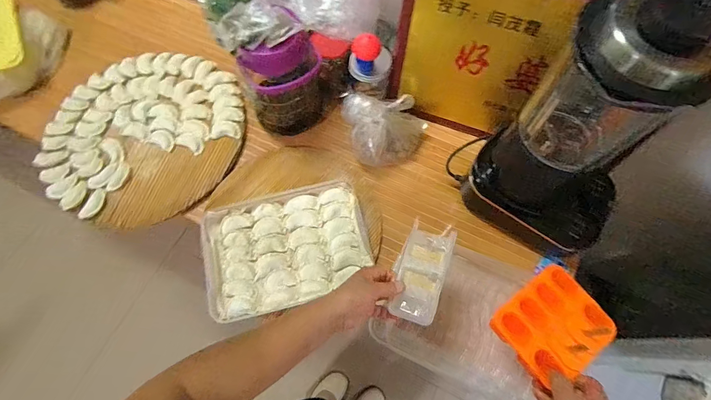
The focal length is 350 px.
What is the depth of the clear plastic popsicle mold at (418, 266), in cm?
52.9
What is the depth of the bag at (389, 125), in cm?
72.1
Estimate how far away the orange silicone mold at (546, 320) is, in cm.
49.6
